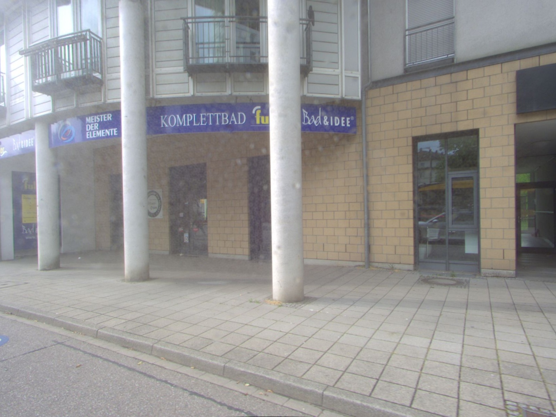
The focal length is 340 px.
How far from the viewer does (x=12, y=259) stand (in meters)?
11.2

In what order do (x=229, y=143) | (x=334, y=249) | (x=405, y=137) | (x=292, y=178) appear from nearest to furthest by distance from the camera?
(x=292, y=178), (x=405, y=137), (x=334, y=249), (x=229, y=143)

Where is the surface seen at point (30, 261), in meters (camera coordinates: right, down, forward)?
(-7.92, 1.63, 10.65)

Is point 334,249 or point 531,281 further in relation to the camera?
point 334,249

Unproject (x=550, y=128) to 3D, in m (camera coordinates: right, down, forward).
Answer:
(5.67, -1.60, 7.30)

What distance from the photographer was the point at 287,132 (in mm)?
5232

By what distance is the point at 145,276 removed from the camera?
7.19 meters

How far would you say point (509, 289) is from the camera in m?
6.17

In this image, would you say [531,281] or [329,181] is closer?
[531,281]

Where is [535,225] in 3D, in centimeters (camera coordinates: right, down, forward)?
(1255, 79, 1702)

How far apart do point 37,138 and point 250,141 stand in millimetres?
5786

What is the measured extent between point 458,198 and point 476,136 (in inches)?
58.5

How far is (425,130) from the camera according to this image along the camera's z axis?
25.3 feet

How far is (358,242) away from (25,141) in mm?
9767

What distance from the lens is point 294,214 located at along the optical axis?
5257 millimetres

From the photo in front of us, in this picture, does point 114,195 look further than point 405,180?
Yes

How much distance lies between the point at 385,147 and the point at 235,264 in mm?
4856

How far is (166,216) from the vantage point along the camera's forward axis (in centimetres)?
1191

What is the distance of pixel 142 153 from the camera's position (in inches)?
285

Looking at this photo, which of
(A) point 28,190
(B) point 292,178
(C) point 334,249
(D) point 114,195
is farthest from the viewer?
(D) point 114,195

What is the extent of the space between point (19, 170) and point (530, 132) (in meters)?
15.2

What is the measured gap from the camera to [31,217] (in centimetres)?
1211

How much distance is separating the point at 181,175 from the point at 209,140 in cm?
373
